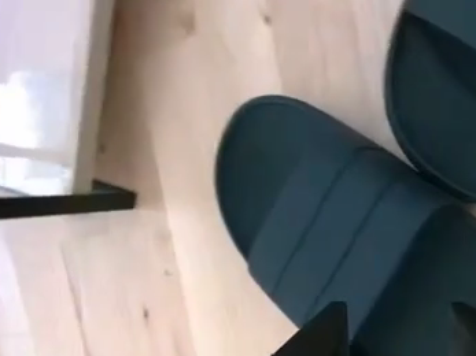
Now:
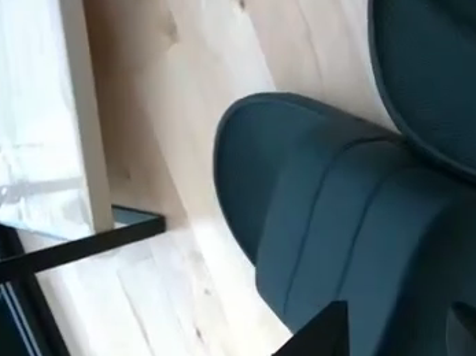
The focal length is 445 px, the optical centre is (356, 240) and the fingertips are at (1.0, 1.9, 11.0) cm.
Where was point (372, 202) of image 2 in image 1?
[378, 202]
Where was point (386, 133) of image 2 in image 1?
[380, 147]
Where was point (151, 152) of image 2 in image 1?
[136, 129]
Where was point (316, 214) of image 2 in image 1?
[323, 210]
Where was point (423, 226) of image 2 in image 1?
[416, 228]
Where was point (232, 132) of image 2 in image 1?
[245, 125]
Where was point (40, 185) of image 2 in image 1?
[13, 136]
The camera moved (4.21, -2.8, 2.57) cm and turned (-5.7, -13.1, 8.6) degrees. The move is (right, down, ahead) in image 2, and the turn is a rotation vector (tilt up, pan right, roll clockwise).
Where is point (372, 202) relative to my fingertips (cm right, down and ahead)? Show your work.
In image 1: (378, 202)
Lens distortion: small
Corrected for the turn = (378, 202) rotated by (5.7, 13.1, -8.6) degrees = (474, 144)
Parallax in x = 474 - 372 = 102 px
Pixels from centre = 474 - 356 = 118 px
Depth = (focal length * move right - pixels from centre * move ahead) / parallax = (445 * 4.21 - 118 * 2.57) / 102 = (1873.45 - 303.26) / 102 = 1570.19 / 102 = 15.4 cm
Right of the camera = (x - centre x) * depth / focal length = (372 - 356) * 15.4 / 445 = 0.6 cm
Down from the camera = (y - centre y) * depth / focal length = (202 - 240) * 15.4 / 445 = -1.3 cm
From the fingertips = (right, down, depth) - fingertips = (0.6, -1.3, 15.4) - (1.0, 1.9, 11.0) = (-0.4, -3.2, 4.4) cm
Between the fingers? no
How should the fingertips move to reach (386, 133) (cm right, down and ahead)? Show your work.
In image 1: (380, 147)
Lens distortion: small
Corrected for the turn = (380, 147) rotated by (5.7, 13.1, -8.6) degrees = (468, 85)
Parallax in x = 468 - 386 = 82 px
Pixels from centre = 468 - 356 = 112 px
Depth = (focal length * move right - pixels from centre * move ahead) / parallax = (445 * 4.21 - 112 * 2.57) / 82 = (1873.45 - 287.84) / 82 = 1585.61 / 82 = 19.3 cm
Right of the camera = (x - centre x) * depth / focal length = (386 - 356) * 19.3 / 445 = 1.3 cm
Down from the camera = (y - centre y) * depth / focal length = (133 - 240) * 19.3 / 445 = -4.6 cm
From the fingertips = (right, down, depth) - fingertips = (1.3, -4.6, 19.3) - (1.0, 1.9, 11.0) = (0.3, -6.5, 8.3) cm
Between the fingers? no
